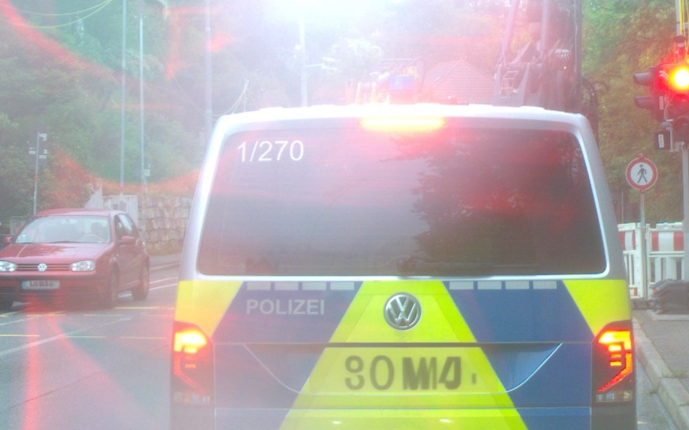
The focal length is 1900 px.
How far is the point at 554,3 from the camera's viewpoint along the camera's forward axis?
57.4 metres

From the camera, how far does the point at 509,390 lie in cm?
698

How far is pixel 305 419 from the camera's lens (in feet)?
22.9

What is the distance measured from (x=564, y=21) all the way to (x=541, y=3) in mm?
1282

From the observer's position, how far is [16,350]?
1925cm

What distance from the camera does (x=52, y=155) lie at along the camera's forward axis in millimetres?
40759

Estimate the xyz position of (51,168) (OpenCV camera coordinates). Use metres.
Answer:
(-6.65, -1.04, 43.29)

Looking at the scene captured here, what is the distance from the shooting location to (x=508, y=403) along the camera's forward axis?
22.9ft

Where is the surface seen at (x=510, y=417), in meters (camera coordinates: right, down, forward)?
(0.61, 0.74, 6.98)

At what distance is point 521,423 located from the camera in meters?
6.97

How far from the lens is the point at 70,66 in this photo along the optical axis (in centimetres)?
4436

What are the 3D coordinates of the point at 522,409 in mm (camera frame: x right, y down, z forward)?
(656, 716, 6980)

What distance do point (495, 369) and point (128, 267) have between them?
2056 cm

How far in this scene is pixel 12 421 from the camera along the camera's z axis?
13.8 meters
